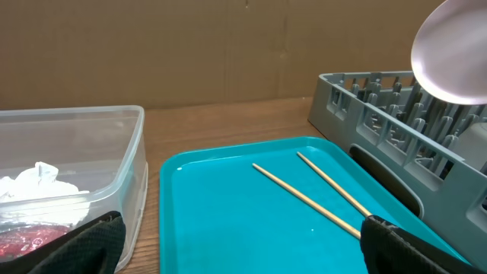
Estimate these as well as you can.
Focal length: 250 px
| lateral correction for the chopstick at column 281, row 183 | right |
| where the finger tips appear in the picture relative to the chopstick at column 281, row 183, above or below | below |
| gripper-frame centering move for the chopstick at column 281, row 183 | right by 6 cm, down by 15 cm |
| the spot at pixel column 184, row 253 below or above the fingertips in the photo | below |
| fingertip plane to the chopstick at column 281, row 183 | 23 cm |
